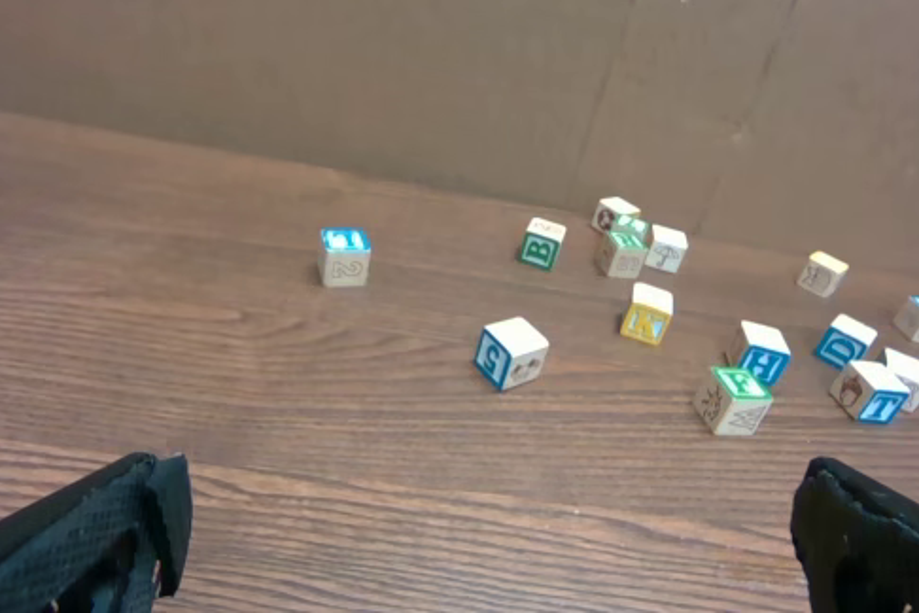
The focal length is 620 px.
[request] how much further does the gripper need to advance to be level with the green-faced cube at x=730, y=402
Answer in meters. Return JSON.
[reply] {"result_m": 0.229}
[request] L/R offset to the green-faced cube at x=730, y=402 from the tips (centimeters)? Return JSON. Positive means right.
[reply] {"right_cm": 15.8}
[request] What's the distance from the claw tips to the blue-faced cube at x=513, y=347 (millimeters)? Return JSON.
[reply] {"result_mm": 272}
